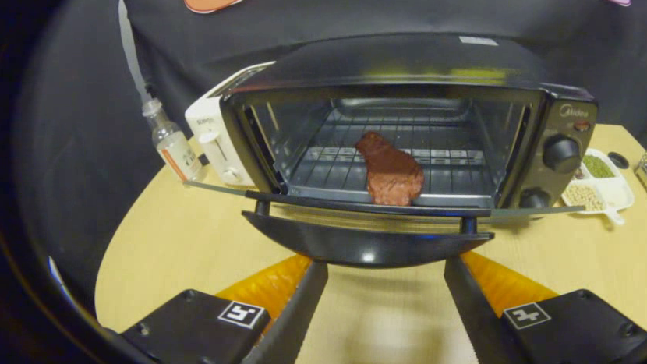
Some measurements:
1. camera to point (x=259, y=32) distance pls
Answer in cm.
roughly 46.1 centimetres
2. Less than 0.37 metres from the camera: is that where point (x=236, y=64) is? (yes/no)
no
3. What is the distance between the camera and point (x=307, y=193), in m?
roughly 0.303 metres
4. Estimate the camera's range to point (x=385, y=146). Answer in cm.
roughly 28.2 centimetres
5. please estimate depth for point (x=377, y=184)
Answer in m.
roughly 0.251 metres
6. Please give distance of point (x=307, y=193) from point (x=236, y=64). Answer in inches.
roughly 17.8 inches
